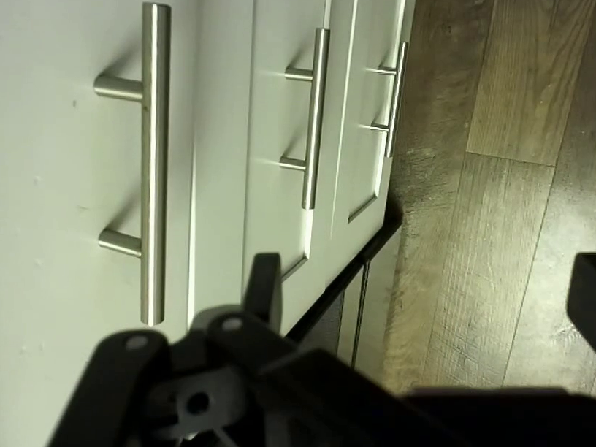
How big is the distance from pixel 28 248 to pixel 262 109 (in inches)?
8.92

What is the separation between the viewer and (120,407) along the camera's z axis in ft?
0.30

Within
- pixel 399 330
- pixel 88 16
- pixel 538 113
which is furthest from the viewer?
pixel 399 330

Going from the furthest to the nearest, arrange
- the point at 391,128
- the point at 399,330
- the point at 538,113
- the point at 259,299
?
the point at 399,330, the point at 538,113, the point at 391,128, the point at 259,299

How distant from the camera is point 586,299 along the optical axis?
143mm

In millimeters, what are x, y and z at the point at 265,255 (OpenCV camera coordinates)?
(-9, 9, 155)

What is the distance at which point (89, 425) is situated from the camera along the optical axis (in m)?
0.09

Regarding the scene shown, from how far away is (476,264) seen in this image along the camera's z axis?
3.269ft

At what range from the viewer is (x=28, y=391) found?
0.826 feet

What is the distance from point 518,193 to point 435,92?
9.20 inches

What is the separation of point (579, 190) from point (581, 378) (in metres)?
0.36

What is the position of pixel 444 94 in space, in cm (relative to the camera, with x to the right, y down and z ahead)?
(26.2, -23.0, 94.3)

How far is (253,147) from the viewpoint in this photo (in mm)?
418

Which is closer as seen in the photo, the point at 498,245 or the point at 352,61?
the point at 352,61

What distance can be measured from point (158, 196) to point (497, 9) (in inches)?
32.20

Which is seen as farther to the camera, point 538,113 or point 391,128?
point 538,113

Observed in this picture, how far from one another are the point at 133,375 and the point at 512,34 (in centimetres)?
94.2

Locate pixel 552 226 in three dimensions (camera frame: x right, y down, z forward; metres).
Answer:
(0.456, 0.006, 0.934)

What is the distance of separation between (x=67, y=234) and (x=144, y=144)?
55 mm

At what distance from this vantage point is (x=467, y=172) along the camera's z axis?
37.84 inches

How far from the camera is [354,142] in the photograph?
661 mm

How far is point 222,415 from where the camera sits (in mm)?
118

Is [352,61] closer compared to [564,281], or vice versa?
[352,61]
